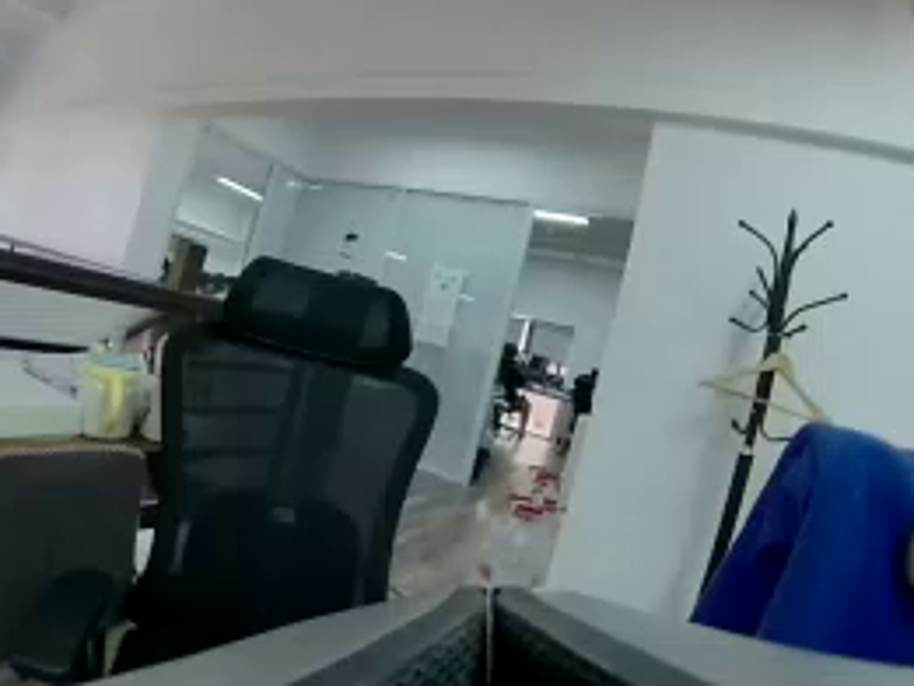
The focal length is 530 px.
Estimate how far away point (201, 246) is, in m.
3.043
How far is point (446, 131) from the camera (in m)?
4.141
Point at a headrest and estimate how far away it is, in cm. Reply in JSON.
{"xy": [285, 306], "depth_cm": 94.9}
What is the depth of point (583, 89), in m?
2.040
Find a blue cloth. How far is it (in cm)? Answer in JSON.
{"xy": [814, 568], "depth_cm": 13.4}
